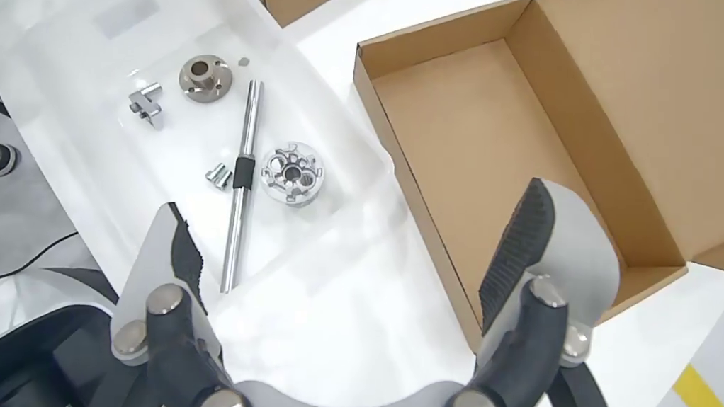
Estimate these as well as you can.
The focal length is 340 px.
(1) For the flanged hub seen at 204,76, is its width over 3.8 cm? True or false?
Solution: true
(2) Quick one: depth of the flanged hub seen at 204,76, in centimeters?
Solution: 35.7
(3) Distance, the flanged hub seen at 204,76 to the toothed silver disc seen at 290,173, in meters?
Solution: 0.140
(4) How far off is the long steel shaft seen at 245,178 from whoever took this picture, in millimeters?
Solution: 340
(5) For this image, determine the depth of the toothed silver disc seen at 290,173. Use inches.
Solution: 13.5
